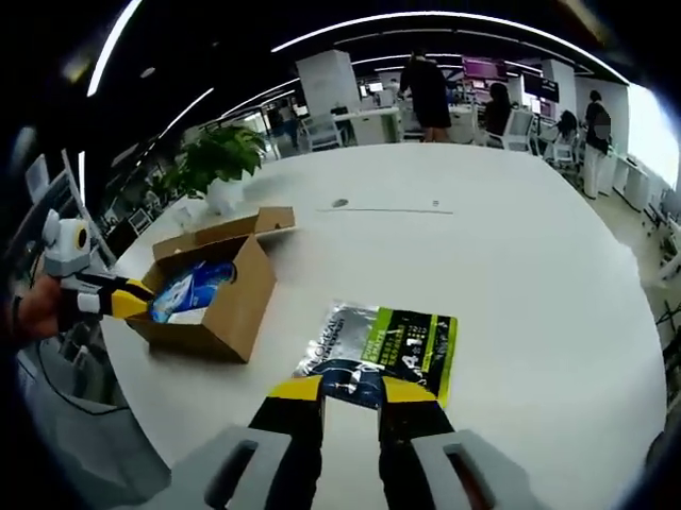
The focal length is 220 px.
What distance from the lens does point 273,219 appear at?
13.69 inches

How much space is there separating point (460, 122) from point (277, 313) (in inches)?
122.41

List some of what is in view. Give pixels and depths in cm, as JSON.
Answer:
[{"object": "potted plant", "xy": [220, 160], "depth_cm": 54.7}]

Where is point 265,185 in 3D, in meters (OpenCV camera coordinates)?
(-0.333, -0.345, 0.788)

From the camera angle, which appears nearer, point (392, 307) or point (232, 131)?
point (392, 307)

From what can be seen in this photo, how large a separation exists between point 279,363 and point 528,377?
28.1 centimetres

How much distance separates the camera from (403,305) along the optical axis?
0.269 metres

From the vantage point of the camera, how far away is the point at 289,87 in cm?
402.0

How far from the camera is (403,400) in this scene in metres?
0.080

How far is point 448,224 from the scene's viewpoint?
0.367 meters

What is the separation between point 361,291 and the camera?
30.1 centimetres

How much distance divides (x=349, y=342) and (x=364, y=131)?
3133 mm

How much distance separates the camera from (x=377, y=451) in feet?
0.510

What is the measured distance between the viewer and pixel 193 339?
233 mm

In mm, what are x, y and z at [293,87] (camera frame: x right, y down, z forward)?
(-1431, -4629, 4030)

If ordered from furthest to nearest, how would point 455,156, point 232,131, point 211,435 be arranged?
point 455,156 > point 232,131 > point 211,435

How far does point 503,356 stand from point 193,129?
6.964 metres

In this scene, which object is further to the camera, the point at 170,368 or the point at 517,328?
the point at 170,368
